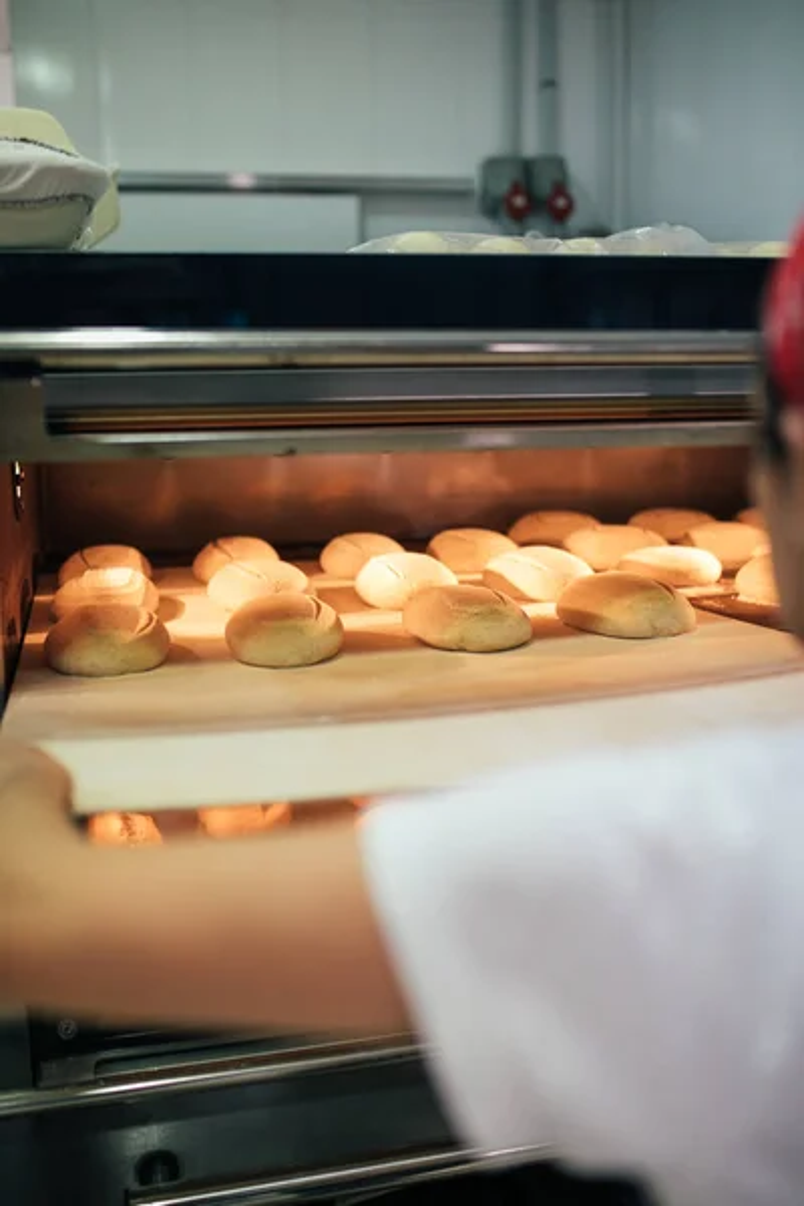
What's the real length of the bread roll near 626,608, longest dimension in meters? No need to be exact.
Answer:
0.1 m
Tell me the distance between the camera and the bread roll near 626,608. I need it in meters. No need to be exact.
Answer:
1.5 m
